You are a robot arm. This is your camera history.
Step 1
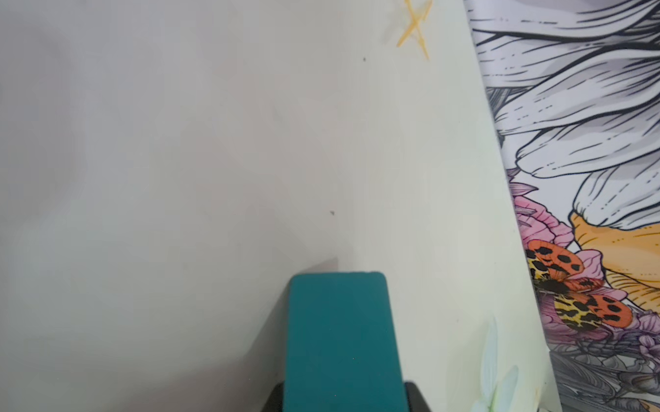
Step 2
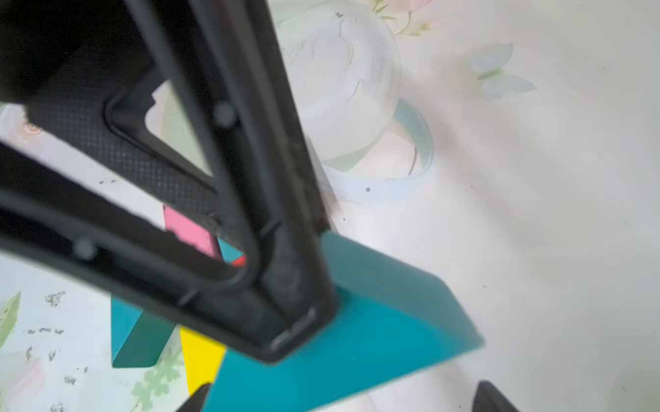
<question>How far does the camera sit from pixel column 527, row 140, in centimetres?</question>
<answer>about 18.9 cm</answer>
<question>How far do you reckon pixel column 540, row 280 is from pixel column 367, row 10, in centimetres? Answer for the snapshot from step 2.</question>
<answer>about 22.3 cm</answer>
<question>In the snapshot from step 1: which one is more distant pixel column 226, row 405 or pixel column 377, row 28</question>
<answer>pixel column 377, row 28</answer>
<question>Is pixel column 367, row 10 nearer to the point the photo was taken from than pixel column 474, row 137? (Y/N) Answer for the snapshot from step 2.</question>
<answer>N</answer>
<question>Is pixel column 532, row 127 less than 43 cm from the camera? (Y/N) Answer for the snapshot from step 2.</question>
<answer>Y</answer>
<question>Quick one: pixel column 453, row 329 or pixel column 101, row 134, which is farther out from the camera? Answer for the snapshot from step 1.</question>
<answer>pixel column 453, row 329</answer>
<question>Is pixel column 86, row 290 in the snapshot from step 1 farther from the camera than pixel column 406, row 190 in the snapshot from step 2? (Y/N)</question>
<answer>N</answer>
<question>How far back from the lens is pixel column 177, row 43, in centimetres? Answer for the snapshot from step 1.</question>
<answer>about 7.4 cm</answer>
